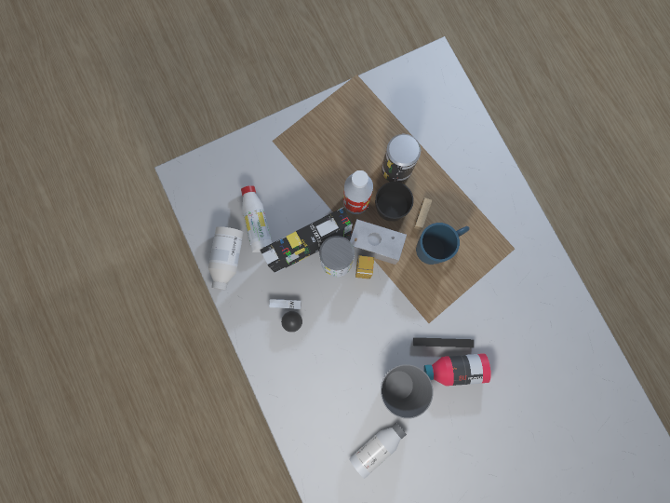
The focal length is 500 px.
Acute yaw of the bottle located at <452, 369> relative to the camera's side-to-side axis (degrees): 4°
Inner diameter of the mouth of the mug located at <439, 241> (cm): 7 centimetres
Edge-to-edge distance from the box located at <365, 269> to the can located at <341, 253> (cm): 1 centimetre
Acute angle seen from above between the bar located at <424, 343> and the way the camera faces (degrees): 88°
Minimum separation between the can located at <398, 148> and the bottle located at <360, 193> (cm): 5 centimetres
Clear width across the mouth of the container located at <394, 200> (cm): 7 centimetres
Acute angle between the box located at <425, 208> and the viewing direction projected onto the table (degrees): 20°
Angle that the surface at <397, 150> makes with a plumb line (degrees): 90°
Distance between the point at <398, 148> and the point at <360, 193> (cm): 12 centimetres
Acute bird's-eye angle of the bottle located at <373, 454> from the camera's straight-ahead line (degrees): 50°
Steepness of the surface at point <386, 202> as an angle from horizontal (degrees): 0°
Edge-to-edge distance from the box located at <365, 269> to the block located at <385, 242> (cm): 1 centimetre
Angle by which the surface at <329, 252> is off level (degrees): 0°
